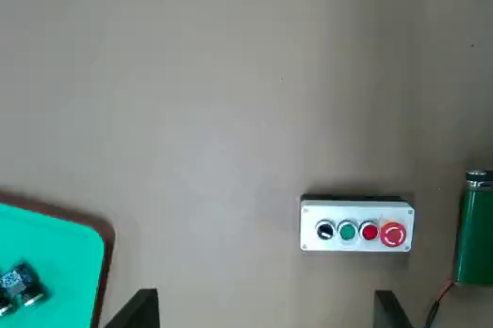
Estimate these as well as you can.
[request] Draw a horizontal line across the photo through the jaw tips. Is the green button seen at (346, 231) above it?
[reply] yes
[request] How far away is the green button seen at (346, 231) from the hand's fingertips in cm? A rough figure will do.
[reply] 40
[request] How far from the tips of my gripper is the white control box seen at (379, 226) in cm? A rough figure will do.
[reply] 42
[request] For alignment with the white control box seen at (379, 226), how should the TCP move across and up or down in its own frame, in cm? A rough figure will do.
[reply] right: 14 / down: 7
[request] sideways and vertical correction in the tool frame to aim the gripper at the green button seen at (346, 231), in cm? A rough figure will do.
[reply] right: 9 / down: 8
